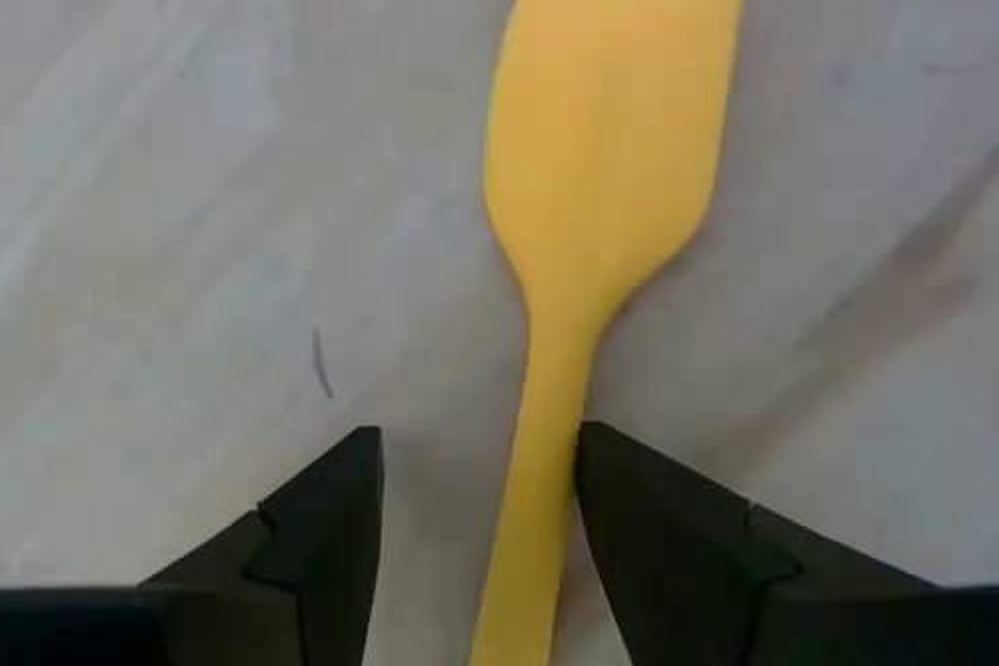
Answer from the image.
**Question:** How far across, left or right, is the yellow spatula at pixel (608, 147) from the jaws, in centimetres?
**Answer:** right by 1.9 cm

